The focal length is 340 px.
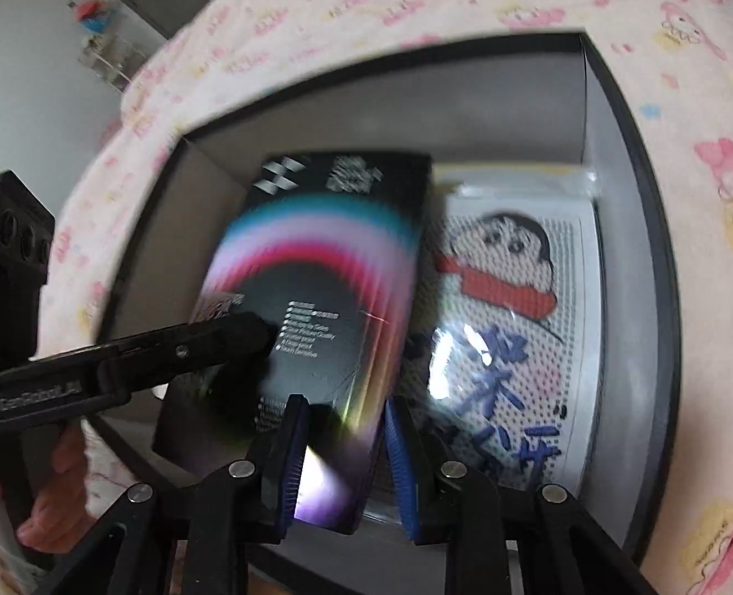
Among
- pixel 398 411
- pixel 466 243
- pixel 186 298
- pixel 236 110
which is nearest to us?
pixel 398 411

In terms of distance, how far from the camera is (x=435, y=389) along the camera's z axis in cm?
14.6

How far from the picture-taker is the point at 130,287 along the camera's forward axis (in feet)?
0.650

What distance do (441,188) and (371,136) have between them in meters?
0.070

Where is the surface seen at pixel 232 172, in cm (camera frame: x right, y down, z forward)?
(-11.7, -11.3, 27.5)

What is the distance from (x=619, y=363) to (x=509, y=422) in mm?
56

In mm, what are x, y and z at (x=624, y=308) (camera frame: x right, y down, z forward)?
(115, 3, 121)

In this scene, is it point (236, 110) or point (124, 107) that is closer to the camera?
point (236, 110)

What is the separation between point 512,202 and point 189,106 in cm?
52.9

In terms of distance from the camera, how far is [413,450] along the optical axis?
8.4 centimetres

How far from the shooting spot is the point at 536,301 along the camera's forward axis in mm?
142

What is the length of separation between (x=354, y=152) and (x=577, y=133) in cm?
14.3

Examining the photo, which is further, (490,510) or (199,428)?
(199,428)

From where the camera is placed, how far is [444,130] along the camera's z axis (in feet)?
0.655

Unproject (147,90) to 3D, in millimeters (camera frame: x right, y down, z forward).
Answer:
(-664, -663, 757)

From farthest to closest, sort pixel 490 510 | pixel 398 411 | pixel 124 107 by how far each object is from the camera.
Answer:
pixel 124 107 > pixel 398 411 > pixel 490 510

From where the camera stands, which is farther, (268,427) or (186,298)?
(186,298)

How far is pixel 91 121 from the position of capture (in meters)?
1.504

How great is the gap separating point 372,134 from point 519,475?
21.7cm

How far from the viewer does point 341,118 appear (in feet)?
0.673

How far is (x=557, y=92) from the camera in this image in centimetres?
14.5

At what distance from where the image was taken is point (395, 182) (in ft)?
0.498

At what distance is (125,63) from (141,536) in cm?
277.7
